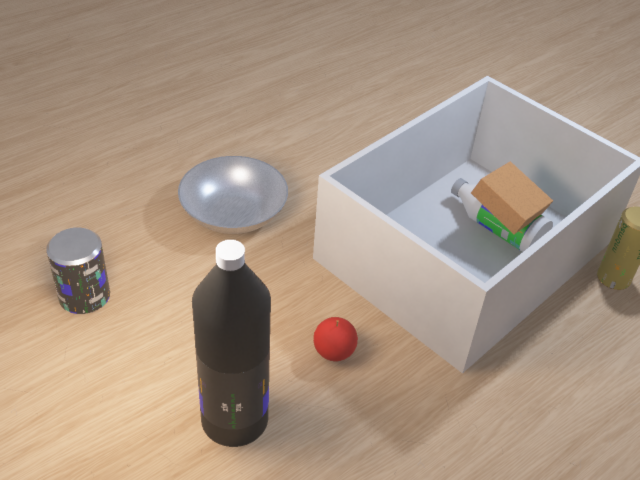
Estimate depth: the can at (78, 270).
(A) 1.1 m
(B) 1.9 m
(A) 1.1 m
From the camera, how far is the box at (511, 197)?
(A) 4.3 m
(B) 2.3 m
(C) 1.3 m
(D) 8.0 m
(C) 1.3 m
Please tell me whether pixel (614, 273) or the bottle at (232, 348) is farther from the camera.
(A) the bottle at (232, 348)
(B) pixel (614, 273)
(B) pixel (614, 273)
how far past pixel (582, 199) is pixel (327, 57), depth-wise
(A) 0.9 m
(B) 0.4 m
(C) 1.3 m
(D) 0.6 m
(B) 0.4 m
